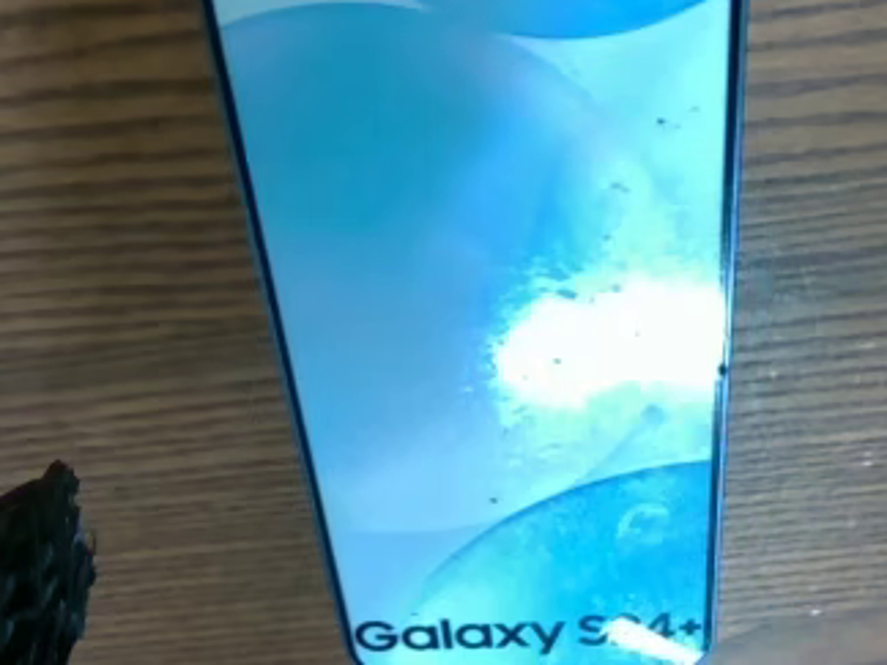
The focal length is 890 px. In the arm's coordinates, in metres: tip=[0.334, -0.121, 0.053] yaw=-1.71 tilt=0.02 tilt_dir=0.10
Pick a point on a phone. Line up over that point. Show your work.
Phone: pixel (474, 23)
Where the gripper would land: (508, 302)
Error right in the picture ≈ -0.005 m
Error up in the picture ≈ 0.045 m
Picture right, in the arm's axes = (cos(yaw), sin(yaw)) = (cos(-1.71), sin(-1.71)) = (-0.139, -0.990)
Picture up, in the arm's axes = (-sin(yaw), cos(yaw)) = (0.990, -0.139)
Move = error right × picture right + error up × picture up = -0.005 × (-0.139, -0.990) + 0.045 × (0.990, -0.139) = (0.045, -0.001) m
Target = tip + move = (0.334, -0.121) + (0.045, -0.001) = (0.379, -0.122) m
Length of the move = √(0.045² + (-0.001)²) = 0.045 m
Already lined up (within 0.02 m)? 0.045 ≥ 0.02, so no
